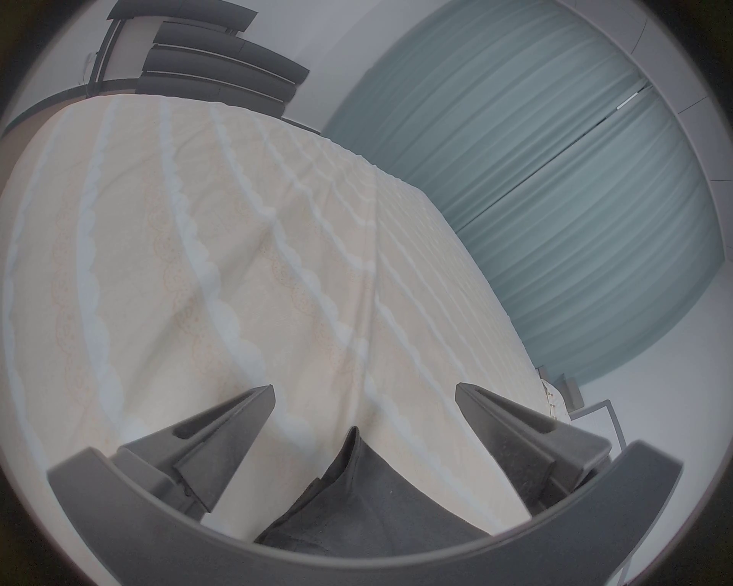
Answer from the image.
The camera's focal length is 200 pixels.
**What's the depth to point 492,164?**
41.3 inches

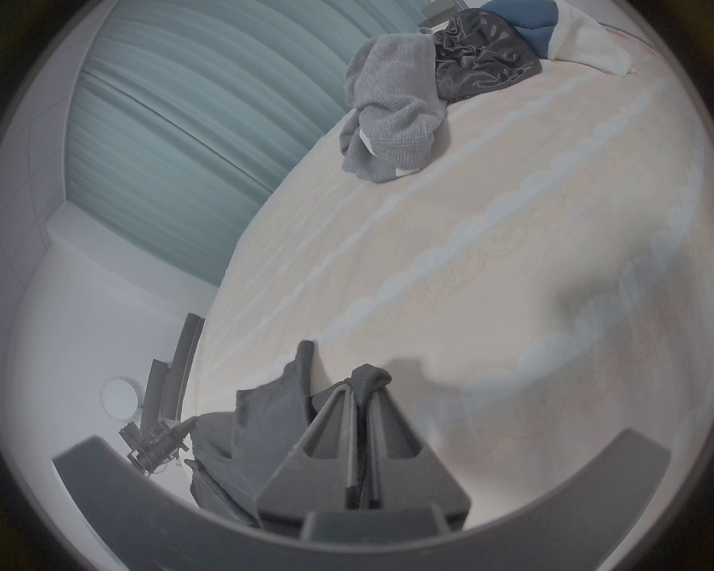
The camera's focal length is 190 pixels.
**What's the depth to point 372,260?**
6.0 inches

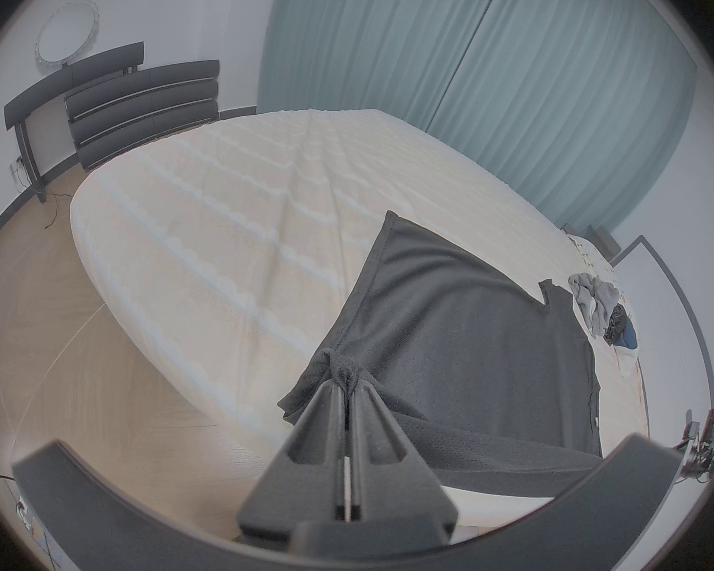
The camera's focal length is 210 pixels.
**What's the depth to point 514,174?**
45.6 inches

